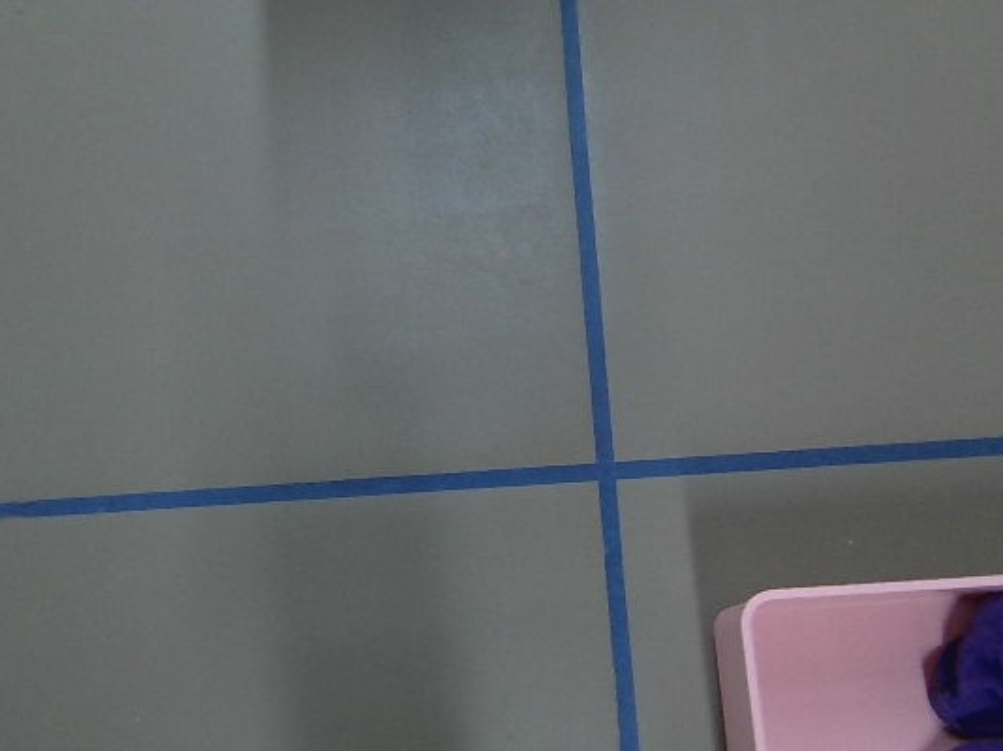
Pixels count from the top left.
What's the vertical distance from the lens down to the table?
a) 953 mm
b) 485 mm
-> b
